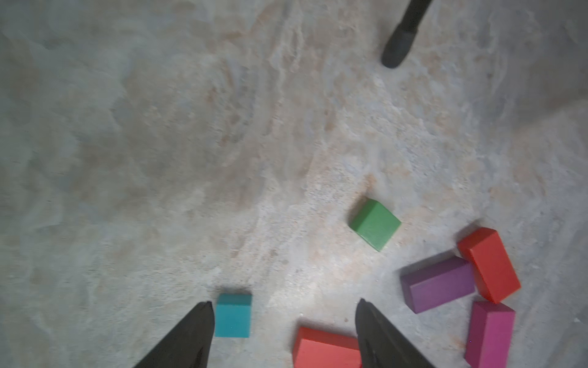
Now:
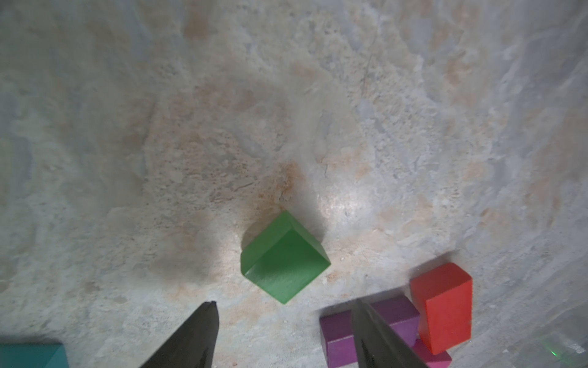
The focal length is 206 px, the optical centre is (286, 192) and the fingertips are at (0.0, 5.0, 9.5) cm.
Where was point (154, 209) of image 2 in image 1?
[307, 205]
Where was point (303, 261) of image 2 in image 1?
[386, 224]
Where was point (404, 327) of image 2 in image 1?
[461, 272]
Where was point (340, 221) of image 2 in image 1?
[400, 203]
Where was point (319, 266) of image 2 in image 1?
[395, 225]
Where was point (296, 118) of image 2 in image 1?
[369, 153]
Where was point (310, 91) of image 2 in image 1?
[374, 141]
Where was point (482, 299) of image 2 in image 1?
[522, 260]
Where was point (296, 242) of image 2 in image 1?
[382, 208]
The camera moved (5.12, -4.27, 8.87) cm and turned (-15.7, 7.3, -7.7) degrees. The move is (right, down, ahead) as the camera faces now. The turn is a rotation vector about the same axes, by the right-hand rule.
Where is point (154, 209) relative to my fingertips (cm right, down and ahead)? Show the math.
Match in image 1: (307, 205)
Lens distortion: small
With the camera's turn undone = (307, 205) rotated by (15.7, -7.3, 7.7) degrees = (283, 149)
Parallax in x = 283 − 154 = 129 px
Pixels from centre = 283 − 286 = -3 px
Depth = (focal length × move right − pixels from centre × move ahead) / parallax = (206 × 5.12 − (-3) × 8.87) / 129 = (1054.72 − (-26.61)) / 129 = 1081.33 / 129 = 8.4 cm
Right of the camera = (x − centre x) × depth / focal length = (154 − 286) × 8.4 / 206 = -5.4 cm
Down from the camera = (y − centre y) × depth / focal length = (209 − 192) × 8.4 / 206 = 0.7 cm
From the fingertips = (right, down, depth) − fingertips = (-5.4, 0.7, 8.4) − (0.0, 5.0, 9.5) = (-5.4, -4.3, -1.1) cm
Between the fingers? no
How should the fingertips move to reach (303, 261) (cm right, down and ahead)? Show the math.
Match in image 1: (386, 224)
Lens distortion: small
With the camera's turn undone = (386, 224) rotated by (15.7, -7.3, 7.7) degrees = (353, 178)
Parallax in y = 178 − 261 = -83 px
Pixels from centre = 178 − 192 = -14 px
Depth = (focal length × move down − pixels from centre × move ahead) / parallax = (206 × (-4.27) − (-14) × 8.87) / (-83) = (-879.62 − (-124.18)) / (-83) = -755.44 / (-83) = 9.1 cm
Right of the camera ≈ 0.8 cm
Down from the camera ≈ 2.9 cm
From the fingertips = (right, down, depth) − fingertips = (0.8, 2.9, 9.1) − (0.0, 5.0, 9.5) = (0.8, -2.1, -0.4) cm
Between the fingers? no
